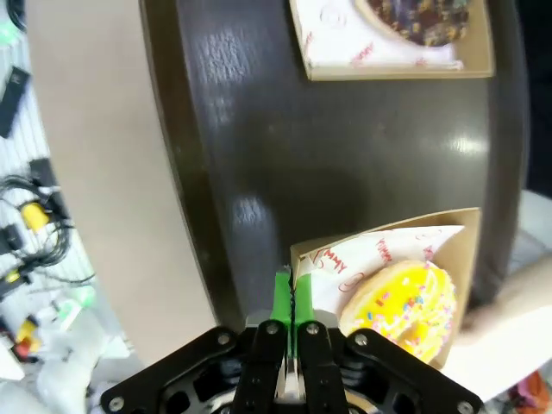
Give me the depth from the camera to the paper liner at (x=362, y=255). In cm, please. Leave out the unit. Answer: 16.2
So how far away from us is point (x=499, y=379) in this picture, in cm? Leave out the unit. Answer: 89.7
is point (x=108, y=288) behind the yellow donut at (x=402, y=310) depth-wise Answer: Yes
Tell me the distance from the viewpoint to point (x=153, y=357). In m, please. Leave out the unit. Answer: 0.555
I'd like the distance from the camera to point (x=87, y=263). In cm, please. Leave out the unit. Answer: 62.4
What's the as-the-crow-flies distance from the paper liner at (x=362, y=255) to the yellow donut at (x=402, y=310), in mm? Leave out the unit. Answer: 40
